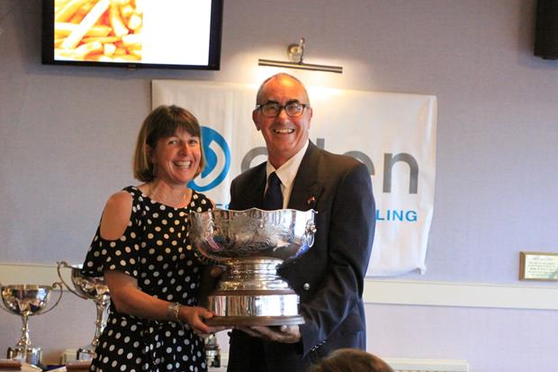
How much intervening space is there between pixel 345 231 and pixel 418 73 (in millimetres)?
2836

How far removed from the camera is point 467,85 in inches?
199

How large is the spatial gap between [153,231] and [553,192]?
3.29 metres

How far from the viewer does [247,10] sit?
487 centimetres

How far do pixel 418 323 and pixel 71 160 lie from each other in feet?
6.60

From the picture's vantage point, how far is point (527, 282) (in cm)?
507

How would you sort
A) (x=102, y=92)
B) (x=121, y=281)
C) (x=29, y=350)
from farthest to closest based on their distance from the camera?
1. (x=102, y=92)
2. (x=29, y=350)
3. (x=121, y=281)

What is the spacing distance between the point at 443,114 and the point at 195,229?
305 cm

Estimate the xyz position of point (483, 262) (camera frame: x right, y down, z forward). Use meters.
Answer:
(1.10, 0.41, 5.05)

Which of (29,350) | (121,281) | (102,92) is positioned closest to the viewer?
(121,281)

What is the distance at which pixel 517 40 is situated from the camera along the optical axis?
200 inches

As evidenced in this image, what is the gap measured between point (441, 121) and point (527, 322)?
3.91 ft

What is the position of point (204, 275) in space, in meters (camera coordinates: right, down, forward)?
(-0.19, 0.23, 2.43)

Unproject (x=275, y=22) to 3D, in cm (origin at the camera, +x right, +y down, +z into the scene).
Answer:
(-2, -85, 489)

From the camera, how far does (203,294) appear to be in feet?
7.90

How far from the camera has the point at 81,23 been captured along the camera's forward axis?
14.9 feet

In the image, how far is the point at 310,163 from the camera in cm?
241

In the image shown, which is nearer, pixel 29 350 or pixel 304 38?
pixel 29 350

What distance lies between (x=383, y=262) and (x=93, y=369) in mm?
2737

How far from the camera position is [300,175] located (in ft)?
7.87

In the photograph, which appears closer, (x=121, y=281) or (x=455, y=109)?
(x=121, y=281)

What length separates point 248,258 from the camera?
2.23 meters

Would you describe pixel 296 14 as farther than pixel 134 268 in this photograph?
Yes
